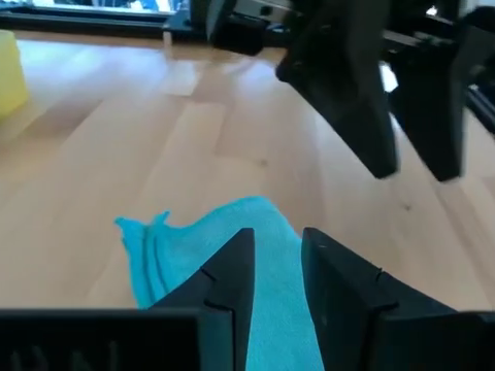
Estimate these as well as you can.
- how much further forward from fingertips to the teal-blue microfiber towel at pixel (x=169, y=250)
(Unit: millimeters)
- About 87 millimeters.
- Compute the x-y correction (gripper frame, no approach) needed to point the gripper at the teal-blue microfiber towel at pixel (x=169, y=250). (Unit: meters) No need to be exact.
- You'd move 0.06 meters left and 0.05 meters down.
